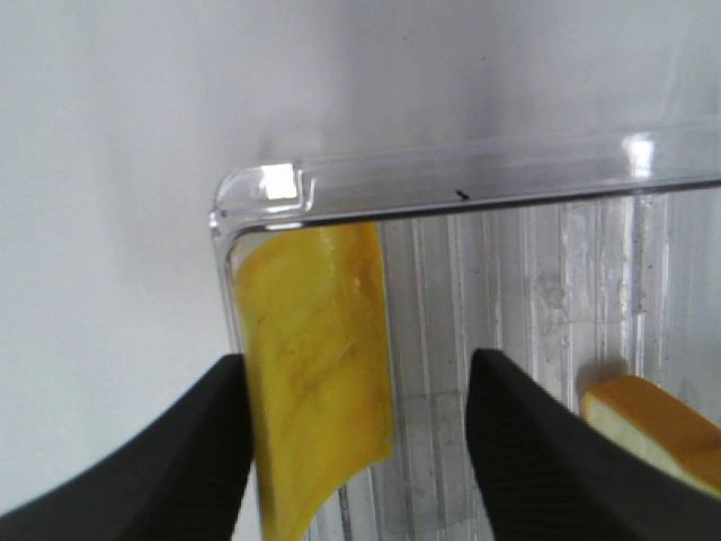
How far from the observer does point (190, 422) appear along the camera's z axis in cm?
8.8

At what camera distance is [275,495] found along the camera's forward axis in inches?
5.13

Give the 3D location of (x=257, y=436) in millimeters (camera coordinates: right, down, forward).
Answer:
(-22, 43, 124)

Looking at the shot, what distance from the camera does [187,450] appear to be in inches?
3.15

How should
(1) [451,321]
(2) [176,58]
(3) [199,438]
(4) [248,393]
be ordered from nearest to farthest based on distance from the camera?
(3) [199,438], (4) [248,393], (2) [176,58], (1) [451,321]

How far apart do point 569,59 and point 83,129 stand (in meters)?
0.14

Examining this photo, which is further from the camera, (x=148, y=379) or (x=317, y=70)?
(x=148, y=379)

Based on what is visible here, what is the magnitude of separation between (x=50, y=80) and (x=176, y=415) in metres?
0.12

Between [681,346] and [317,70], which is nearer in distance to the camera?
[317,70]

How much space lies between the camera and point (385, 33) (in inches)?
6.24

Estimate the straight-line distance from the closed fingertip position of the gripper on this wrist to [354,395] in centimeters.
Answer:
5.6

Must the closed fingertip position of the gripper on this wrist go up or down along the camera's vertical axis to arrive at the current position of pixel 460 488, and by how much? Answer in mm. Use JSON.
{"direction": "down", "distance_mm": 52}

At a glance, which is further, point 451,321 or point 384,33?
point 451,321

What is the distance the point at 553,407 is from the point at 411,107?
0.10 metres

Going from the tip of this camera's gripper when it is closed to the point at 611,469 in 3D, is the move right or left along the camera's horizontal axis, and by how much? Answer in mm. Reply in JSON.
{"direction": "right", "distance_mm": 34}

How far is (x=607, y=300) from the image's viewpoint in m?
0.18

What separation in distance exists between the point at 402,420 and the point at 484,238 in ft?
0.22

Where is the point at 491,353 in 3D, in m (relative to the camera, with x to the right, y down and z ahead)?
(0.028, 0.022, 0.116)

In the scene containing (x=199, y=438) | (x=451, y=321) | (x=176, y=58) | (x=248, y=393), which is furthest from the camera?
(x=451, y=321)

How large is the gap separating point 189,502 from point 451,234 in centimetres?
11.5

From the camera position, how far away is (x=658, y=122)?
6.56 inches

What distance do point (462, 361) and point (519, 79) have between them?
0.294ft

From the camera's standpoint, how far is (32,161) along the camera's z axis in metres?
0.16

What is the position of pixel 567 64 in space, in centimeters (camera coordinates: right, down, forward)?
(6.0, -5.2, 16.2)

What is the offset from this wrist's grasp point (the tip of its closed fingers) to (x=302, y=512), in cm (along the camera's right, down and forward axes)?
(-1.5, 3.9, 2.9)

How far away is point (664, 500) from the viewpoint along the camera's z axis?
0.07 metres

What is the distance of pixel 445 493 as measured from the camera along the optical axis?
0.637 feet
